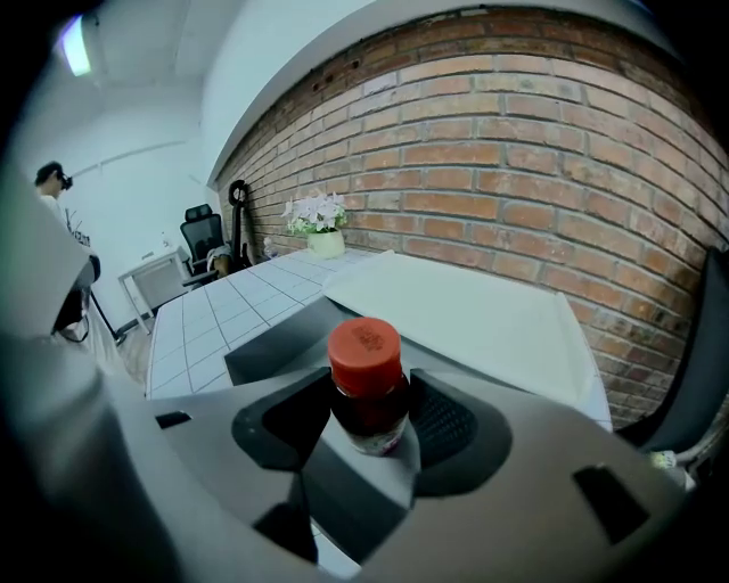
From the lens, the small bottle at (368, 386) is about 8 centimetres away.
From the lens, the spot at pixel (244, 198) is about 106 centimetres away.
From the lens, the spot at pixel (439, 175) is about 35 centimetres away.
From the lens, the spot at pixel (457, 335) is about 12 centimetres away.
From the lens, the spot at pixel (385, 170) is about 42 centimetres away.
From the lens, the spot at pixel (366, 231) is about 54 centimetres away.
